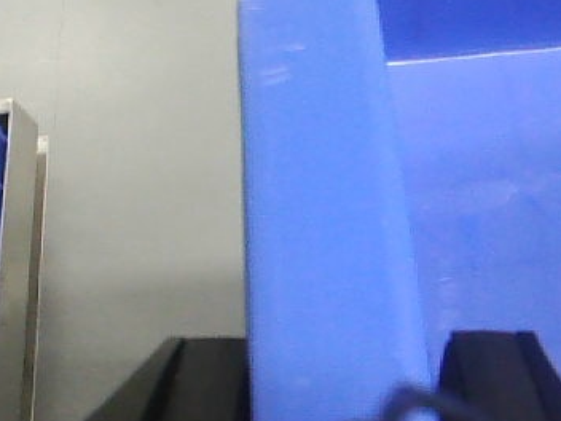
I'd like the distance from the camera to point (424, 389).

9.9 cm

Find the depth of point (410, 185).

29.5 cm

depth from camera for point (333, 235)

10.6 cm

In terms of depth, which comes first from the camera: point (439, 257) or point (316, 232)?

Point (316, 232)

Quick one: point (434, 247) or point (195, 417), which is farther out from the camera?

Point (434, 247)

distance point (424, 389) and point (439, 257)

19.4 cm

